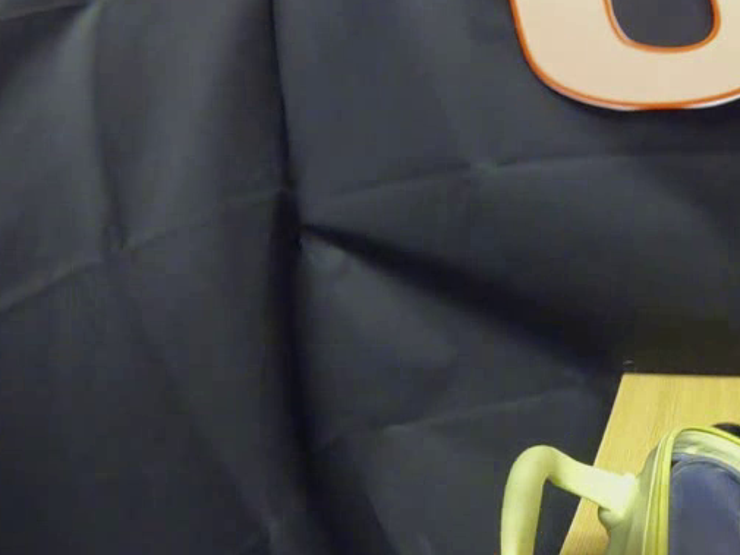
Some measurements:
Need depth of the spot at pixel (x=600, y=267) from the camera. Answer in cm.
51
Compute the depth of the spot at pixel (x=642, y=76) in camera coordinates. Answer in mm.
392
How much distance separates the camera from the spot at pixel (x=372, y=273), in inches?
26
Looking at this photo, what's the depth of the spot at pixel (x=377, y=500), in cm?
67
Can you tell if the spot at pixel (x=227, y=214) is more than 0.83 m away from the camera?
Nope.
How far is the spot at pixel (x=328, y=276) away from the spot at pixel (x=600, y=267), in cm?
37
